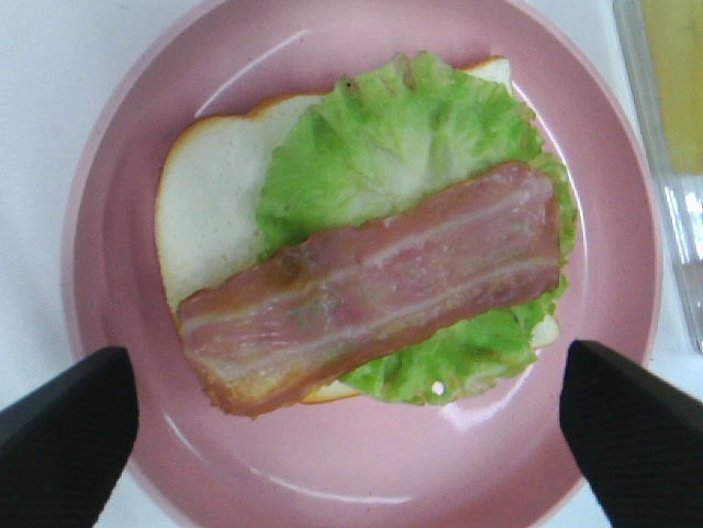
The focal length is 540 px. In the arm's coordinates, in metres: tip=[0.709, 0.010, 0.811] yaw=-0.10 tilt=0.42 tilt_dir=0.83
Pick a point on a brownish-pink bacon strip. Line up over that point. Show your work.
Brownish-pink bacon strip: at (341, 299)
Going straight down, the gripper lands at: (307, 338)
Error right in the image ≈ 0.011 m
Error up in the image ≈ 0.011 m
Image right, in the arm's axes = (cos(yaw), sin(yaw)) = (cos(-0.10), sin(-0.10)) = (0.995, -0.100)
Image up, in the arm's axes = (-sin(yaw), cos(yaw)) = (0.100, 0.995)
Move = error right × image right + error up × image up = 0.011 × (0.995, -0.100) + 0.011 × (0.100, 0.995) = (0.012, 0.010) m
Target = tip + move = (0.709, 0.010) + (0.012, 0.010) = (0.721, 0.020) m
Distance to move = √(0.012² + 0.010²) = 0.016 m
Lined up already (within 0.02 m)? 0.016 < 0.02, so yes
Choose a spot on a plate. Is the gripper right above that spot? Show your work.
Plate: at (484, 461)
Going straight down, the gripper lands at: (307, 338)
Error right in the image ≈ 0.077 m
Error up in the image ≈ -0.057 m
Image right, in the arm's axes = (cos(yaw), sin(yaw)) = (cos(-0.10), sin(-0.10)) = (0.995, -0.100)
Image up, in the arm's axes = (-sin(yaw), cos(yaw)) = (0.100, 0.995)
Move = error right × image right + error up × image up = 0.077 × (0.995, -0.100) + (-0.057) × (0.100, 0.995) = (0.071, -0.064) m
Target = tip + move = (0.709, 0.010) + (0.071, -0.064) = (0.780, -0.054) m
Distance to move = √(0.071² + (-0.064)²) = 0.096 m
Lined up (within 0.02 m)? 0.096 ≥ 0.02, so no
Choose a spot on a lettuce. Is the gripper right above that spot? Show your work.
Lettuce: at (413, 127)
Going straight down, the gripper lands at: (307, 338)
Error right in the image ≈ 0.037 m
Error up in the image ≈ 0.068 m
Image right, in the arm's axes = (cos(yaw), sin(yaw)) = (cos(-0.10), sin(-0.10)) = (0.995, -0.100)
Image up, in the arm's axes = (-sin(yaw), cos(yaw)) = (0.100, 0.995)
Move = error right × image right + error up × image up = 0.037 × (0.995, -0.100) + 0.068 × (0.100, 0.995) = (0.044, 0.064) m
Target = tip + move = (0.709, 0.010) + (0.044, 0.064) = (0.753, 0.074) m
Distance to move = √(0.044² + 0.064²) = 0.078 m
Lined up (within 0.02 m)? 0.078 ≥ 0.02, so no
